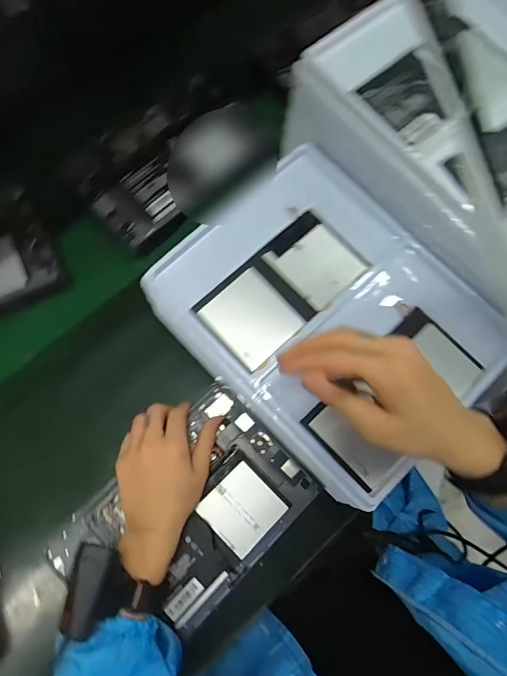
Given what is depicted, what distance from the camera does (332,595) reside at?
461 millimetres

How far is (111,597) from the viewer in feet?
1.039

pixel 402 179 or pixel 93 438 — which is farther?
pixel 93 438

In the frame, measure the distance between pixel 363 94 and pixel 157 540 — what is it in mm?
482

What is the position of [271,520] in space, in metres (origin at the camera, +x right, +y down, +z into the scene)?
(0.019, 0.199, 0.418)

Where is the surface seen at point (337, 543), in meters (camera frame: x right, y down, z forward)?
(0.104, 0.255, 0.472)

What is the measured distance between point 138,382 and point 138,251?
0.576 feet

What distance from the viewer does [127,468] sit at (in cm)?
39.0

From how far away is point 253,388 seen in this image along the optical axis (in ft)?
1.273

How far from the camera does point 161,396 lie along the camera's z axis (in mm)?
553

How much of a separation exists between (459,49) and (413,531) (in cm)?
56.9

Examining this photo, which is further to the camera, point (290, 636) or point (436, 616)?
point (290, 636)

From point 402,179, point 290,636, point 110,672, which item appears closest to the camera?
point 110,672

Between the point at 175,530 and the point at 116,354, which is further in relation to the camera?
the point at 116,354

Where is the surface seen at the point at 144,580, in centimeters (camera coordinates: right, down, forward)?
(-10.0, 22.2, 34.3)

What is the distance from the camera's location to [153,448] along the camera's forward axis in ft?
1.271

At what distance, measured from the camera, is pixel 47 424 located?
0.503 m

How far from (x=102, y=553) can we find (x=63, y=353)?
0.915 ft

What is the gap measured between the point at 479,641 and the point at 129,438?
0.335 meters

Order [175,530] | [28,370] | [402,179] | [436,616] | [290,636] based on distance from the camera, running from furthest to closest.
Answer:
[28,370]
[402,179]
[175,530]
[290,636]
[436,616]

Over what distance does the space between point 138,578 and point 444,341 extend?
376 millimetres

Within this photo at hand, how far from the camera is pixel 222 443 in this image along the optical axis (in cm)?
43.9

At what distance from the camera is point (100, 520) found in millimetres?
402
